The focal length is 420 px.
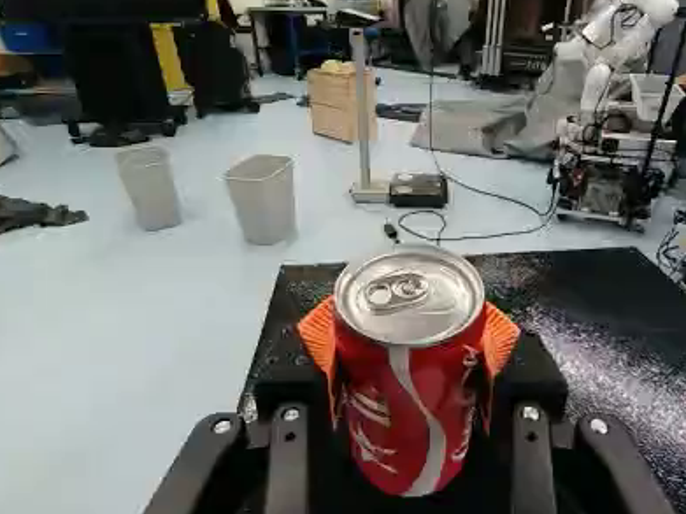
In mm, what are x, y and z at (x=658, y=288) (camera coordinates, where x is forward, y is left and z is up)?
(424, -358, -37)

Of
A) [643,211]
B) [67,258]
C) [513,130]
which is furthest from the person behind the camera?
[513,130]

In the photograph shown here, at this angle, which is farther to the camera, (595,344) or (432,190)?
(432,190)

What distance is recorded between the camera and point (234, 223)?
2.498 metres

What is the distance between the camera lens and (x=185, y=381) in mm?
1511

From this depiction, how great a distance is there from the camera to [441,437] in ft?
0.580

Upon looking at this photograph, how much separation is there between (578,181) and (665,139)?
1.490 ft

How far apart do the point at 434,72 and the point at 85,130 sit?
184.73 inches

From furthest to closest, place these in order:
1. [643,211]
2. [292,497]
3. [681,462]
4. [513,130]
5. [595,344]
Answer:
1. [513,130]
2. [643,211]
3. [595,344]
4. [681,462]
5. [292,497]

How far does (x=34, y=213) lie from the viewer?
260.3 centimetres

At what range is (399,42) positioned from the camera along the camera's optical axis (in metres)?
7.092

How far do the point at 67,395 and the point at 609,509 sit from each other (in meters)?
1.729

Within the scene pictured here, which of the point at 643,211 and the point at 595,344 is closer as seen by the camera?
the point at 595,344

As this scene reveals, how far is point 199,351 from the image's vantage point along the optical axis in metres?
1.629

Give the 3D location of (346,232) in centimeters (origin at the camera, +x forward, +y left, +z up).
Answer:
(232.4, -2.7, 13.5)

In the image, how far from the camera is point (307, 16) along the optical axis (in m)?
6.237

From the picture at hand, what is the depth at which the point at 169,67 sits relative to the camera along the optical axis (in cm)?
470.1

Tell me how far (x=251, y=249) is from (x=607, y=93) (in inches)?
83.70

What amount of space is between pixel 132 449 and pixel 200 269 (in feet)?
3.069

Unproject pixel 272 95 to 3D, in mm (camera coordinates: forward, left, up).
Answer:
(5395, 856, 2028)

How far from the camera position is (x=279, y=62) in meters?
6.759

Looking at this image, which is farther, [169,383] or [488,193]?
[488,193]

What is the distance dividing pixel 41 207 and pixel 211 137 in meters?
1.688
